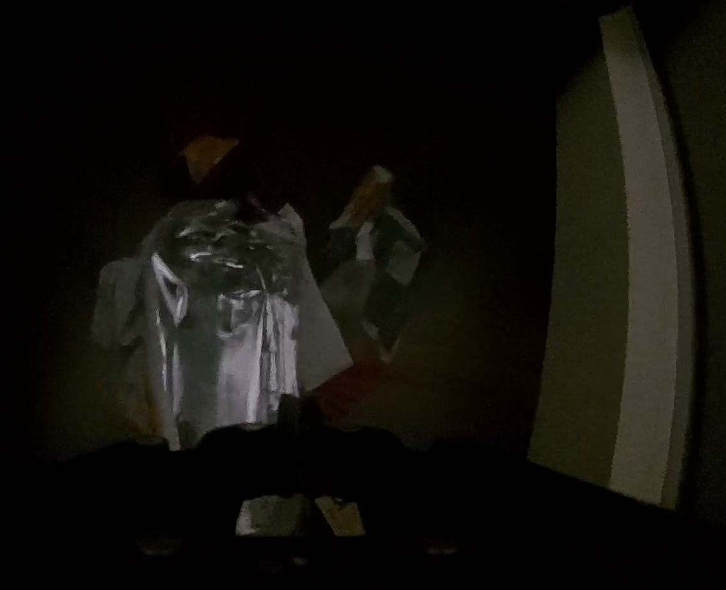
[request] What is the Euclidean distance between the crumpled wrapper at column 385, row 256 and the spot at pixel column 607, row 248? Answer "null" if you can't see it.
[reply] 5.8 inches
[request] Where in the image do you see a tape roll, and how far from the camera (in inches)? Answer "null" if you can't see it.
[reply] null
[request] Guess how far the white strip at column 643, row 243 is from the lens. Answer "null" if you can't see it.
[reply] 10.0 inches
